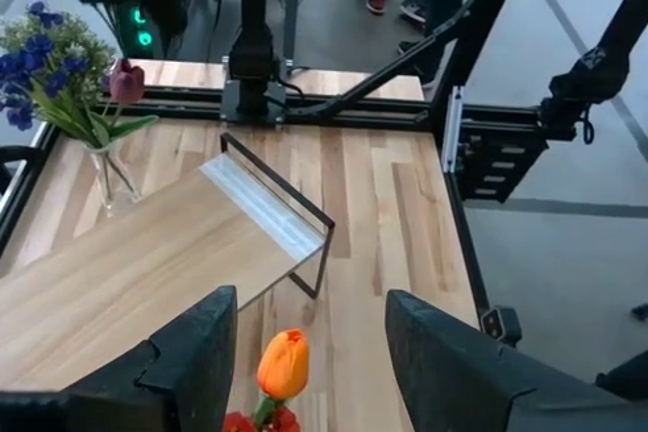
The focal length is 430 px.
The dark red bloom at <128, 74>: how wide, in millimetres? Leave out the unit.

34

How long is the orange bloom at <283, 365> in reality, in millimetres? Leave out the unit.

43

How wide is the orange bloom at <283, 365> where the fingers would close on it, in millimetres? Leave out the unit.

31

